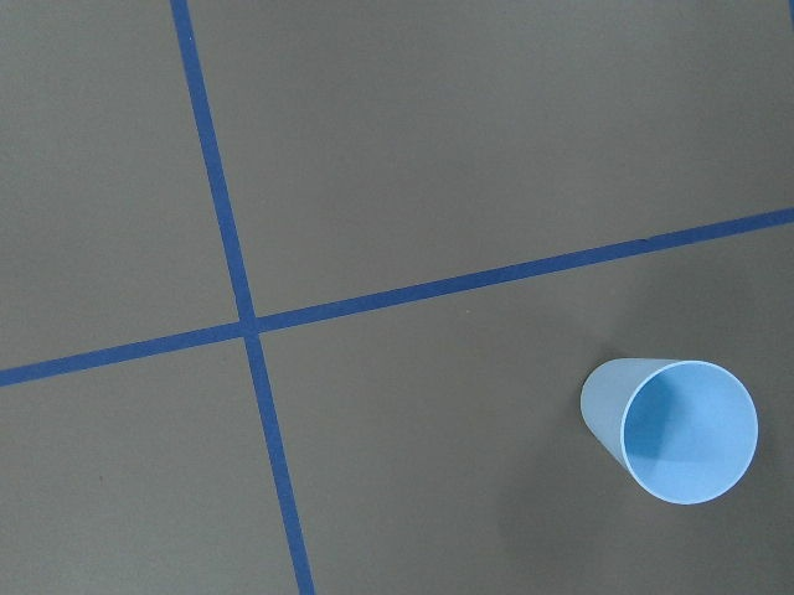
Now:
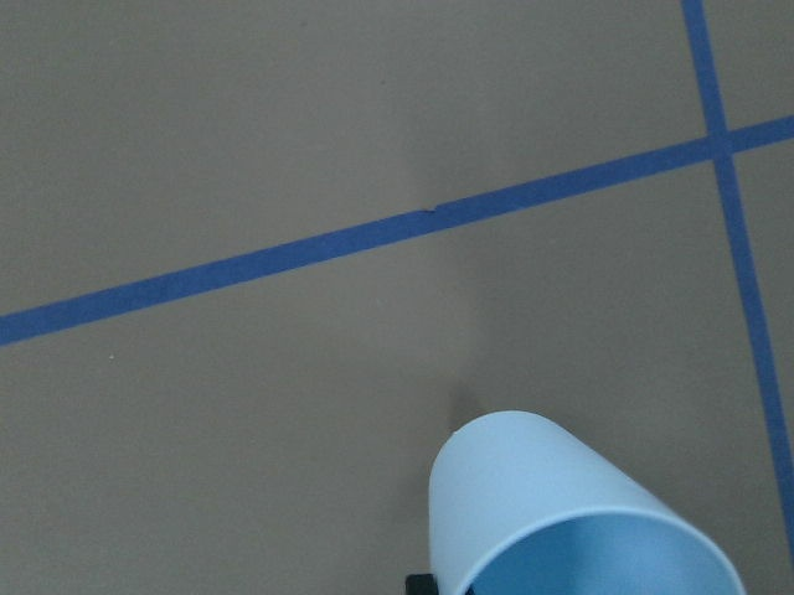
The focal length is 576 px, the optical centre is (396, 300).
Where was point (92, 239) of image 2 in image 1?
[460, 247]
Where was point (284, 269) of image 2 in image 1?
[560, 269]
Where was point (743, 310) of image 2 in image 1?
out of view
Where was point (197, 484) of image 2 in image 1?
[503, 387]
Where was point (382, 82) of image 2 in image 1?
[623, 164]
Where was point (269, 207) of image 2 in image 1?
[554, 234]
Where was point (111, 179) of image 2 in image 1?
[472, 214]
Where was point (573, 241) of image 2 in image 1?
[730, 262]
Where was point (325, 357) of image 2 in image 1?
[578, 322]
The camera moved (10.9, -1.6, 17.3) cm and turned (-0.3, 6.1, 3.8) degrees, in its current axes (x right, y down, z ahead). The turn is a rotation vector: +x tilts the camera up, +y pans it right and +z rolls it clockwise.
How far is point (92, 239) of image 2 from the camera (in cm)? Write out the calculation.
Same point in image 1: (460, 247)
Lens distortion: small
With the camera's turn undone = (460, 247) rotated by (0.3, -6.1, -3.8) degrees = (395, 242)
Shift in x = 395 - 92 = 303 px
Pixels from centre = 395 - 396 = -1 px
Depth = (focal length * move right - pixels from centre * move ahead) / shift = (576 * 10.9 - (-1) * 17.3) / 303 = (6278.4 - (-17.3)) / 303 = 6295.7 / 303 = 20.8 cm
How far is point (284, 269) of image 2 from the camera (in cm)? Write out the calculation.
Same point in image 1: (560, 269)
Lens distortion: small
With the camera's turn undone = (560, 269) rotated by (0.3, -6.1, -3.8) degrees = (493, 258)
Shift in x = 493 - 284 = 209 px
Pixels from centre = 493 - 396 = 97 px
Depth = (focal length * move right - pixels from centre * move ahead) / shift = (576 * 10.9 - 97 * 17.3) / 209 = (6278.4 - 1678.1) / 209 = 4600.3 / 209 = 22.0 cm
